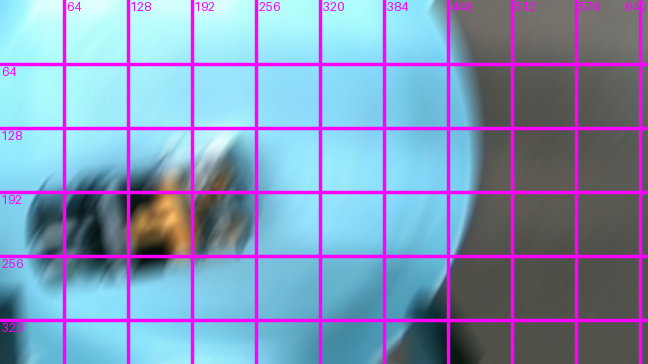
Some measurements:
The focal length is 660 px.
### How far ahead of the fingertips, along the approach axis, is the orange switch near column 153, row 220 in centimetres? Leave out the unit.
4.3

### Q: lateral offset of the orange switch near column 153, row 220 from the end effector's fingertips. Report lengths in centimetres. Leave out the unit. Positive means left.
2.1

